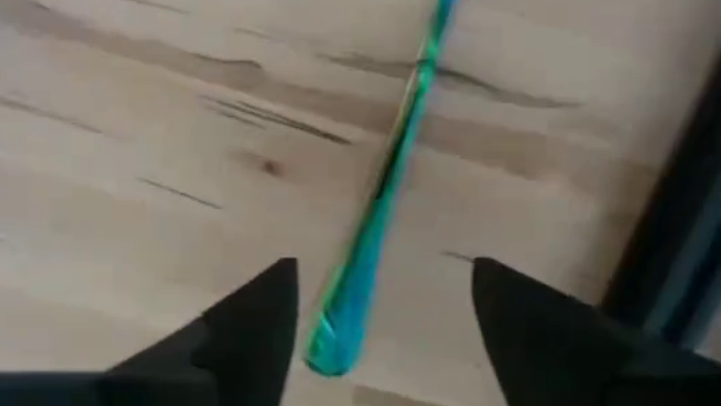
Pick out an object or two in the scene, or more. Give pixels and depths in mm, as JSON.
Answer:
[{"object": "teal utensil", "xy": [386, 190], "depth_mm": 141}]

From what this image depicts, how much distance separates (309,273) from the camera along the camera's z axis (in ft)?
0.485

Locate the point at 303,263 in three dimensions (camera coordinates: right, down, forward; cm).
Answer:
(-1.9, 2.0, 14.7)

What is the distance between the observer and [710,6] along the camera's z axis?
0.129 m

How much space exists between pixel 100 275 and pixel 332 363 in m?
0.086

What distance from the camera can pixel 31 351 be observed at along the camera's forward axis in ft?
0.508

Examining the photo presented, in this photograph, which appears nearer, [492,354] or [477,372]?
[492,354]

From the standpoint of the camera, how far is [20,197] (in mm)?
142

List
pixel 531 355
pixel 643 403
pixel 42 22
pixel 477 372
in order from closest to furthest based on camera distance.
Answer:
pixel 643 403 < pixel 531 355 < pixel 42 22 < pixel 477 372

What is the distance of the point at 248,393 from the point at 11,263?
0.131 meters

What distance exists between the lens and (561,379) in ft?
0.236

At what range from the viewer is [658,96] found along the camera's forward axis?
135 mm

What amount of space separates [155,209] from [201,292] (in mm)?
32

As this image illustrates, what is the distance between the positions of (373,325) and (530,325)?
79mm

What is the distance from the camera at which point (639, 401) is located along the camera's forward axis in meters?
0.056

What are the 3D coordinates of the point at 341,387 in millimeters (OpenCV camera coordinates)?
(-7, 67, 158)

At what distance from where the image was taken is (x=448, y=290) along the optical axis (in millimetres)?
149

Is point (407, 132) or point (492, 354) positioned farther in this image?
point (407, 132)
